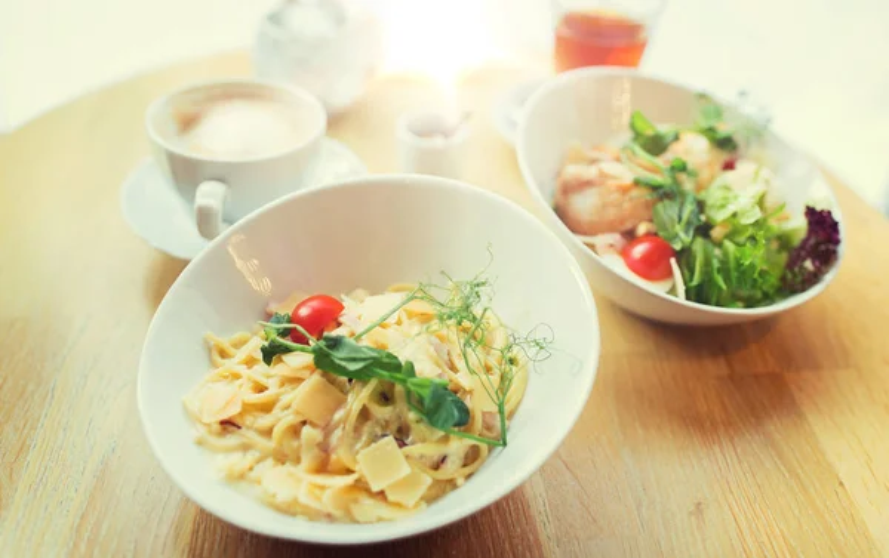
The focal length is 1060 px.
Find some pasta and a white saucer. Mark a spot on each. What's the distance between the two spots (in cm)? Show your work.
Pasta: at (353, 418), depth ≈ 46.6 cm
White saucer: at (177, 215), depth ≈ 61.7 cm
Gap in the image plane ≈ 15.1 cm
Depth gap = 61.7 − 46.6 = 15.1 cm
Straight-line distance = √(gap in the image plane² + depth gap²) = √(15.1² + 15.1²) = 21.4 cm
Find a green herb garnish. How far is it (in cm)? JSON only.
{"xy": [397, 372], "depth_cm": 46.3}
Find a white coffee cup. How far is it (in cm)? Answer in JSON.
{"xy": [236, 145], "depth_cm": 60.8}
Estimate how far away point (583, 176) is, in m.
0.640
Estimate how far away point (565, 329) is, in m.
0.498
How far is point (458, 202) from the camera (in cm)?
54.1
